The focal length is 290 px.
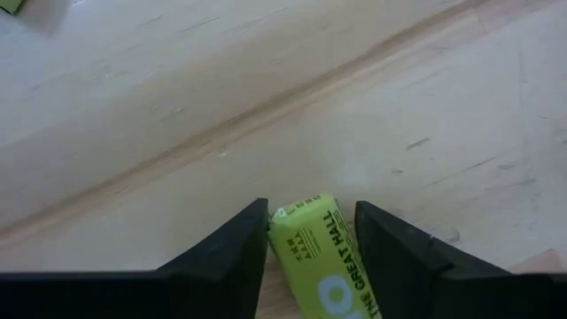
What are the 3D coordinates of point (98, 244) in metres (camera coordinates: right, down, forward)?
(-0.078, 0.034, 0.118)

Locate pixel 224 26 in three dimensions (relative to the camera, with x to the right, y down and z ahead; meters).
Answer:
(-0.027, -0.059, 0.125)

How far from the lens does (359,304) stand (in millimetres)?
97

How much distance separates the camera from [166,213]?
12.0 cm

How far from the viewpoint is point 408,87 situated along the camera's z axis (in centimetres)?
12.5

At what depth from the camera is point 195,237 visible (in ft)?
0.392

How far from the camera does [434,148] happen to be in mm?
123

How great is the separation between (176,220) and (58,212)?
0.163ft

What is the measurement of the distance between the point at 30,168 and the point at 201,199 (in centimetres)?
7.3

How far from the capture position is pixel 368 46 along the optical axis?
0.411ft

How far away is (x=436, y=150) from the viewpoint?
123 mm

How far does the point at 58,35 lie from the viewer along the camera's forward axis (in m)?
0.123

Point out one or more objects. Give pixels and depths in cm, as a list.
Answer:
- small yellow-green stapler (315, 244): 9.6 cm

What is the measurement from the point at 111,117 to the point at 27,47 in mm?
47

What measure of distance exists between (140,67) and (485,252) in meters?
0.168
